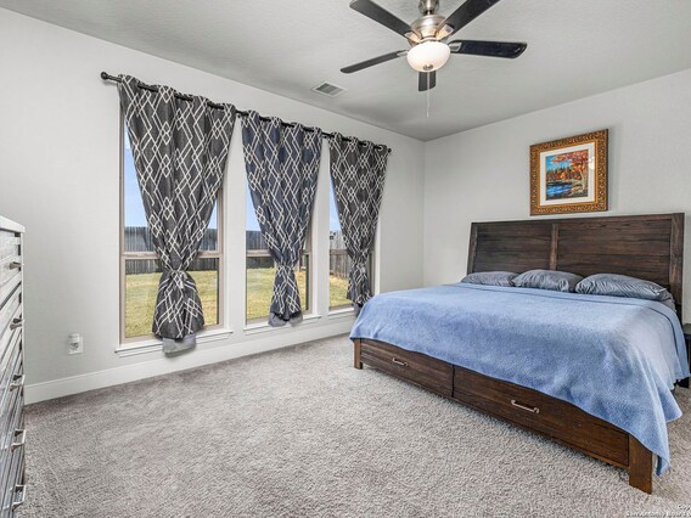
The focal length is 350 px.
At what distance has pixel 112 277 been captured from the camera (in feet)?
9.29

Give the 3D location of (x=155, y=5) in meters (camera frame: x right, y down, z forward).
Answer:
(-1.30, -1.73, 2.36)

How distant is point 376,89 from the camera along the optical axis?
364cm

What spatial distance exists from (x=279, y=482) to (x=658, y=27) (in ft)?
12.9

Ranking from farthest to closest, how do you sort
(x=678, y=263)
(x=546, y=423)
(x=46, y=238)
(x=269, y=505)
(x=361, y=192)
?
(x=361, y=192) > (x=678, y=263) > (x=46, y=238) > (x=546, y=423) > (x=269, y=505)

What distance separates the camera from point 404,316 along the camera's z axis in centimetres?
283

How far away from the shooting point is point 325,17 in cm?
248

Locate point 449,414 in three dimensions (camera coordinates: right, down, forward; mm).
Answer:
(712, 1064, 2420)

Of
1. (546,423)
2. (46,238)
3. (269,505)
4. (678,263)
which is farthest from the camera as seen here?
(678,263)

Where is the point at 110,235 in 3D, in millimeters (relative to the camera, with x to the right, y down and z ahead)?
(-1917, -195, 2815)

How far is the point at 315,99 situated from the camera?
12.8 ft

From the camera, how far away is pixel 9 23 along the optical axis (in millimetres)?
2391

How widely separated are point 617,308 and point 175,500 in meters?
2.96

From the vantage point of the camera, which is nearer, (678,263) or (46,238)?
(46,238)

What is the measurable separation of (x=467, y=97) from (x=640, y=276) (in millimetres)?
2464

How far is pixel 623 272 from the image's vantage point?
11.5 feet

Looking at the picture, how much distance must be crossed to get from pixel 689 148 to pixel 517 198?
5.11ft

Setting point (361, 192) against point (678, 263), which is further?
point (361, 192)

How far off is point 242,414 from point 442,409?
139cm

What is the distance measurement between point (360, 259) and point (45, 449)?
11.2ft

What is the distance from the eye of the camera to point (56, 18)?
2.50 metres

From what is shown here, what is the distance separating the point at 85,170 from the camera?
8.84 feet
